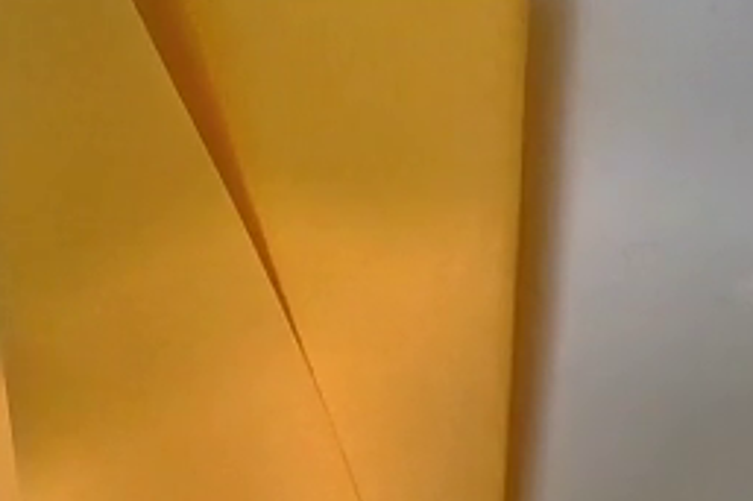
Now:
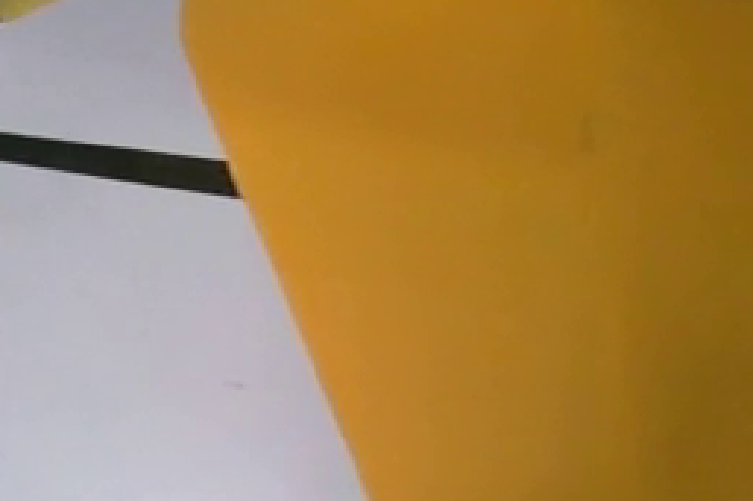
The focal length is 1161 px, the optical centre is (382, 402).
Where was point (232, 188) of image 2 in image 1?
out of view
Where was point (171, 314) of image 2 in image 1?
out of view
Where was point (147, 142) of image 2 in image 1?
out of view
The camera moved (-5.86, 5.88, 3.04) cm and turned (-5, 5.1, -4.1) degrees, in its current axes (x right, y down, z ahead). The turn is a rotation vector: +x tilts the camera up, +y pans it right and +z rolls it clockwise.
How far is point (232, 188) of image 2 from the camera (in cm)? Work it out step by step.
Same point in image 1: out of view, so can't triangulate
Depth ≈ 13.0 cm
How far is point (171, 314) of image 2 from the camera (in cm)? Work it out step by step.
Same point in image 1: out of view, so can't triangulate
Depth ≈ 14.0 cm
